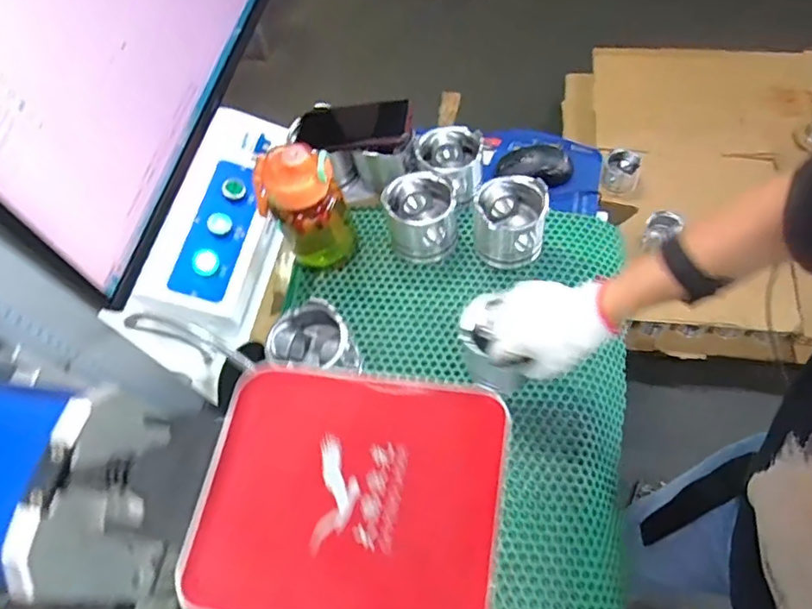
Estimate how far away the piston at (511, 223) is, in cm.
72.9
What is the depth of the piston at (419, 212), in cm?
73.5
